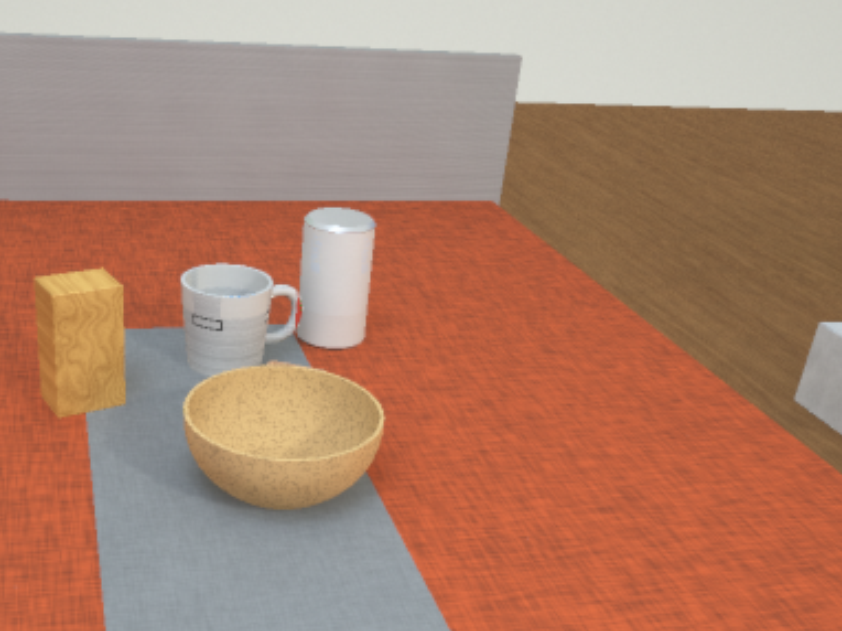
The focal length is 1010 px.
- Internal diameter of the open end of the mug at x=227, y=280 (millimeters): 73
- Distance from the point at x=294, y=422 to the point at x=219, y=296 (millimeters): 133
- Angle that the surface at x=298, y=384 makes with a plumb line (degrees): 8
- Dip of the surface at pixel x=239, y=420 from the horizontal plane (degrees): 56
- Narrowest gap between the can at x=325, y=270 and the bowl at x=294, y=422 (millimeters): 159
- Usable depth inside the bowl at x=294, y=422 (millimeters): 56
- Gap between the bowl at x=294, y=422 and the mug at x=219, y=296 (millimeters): 88
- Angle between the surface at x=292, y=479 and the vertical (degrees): 10
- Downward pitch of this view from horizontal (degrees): 22
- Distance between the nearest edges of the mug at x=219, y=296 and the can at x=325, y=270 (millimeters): 18
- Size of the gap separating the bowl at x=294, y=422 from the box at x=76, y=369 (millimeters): 92
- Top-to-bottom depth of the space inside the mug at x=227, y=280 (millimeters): 76
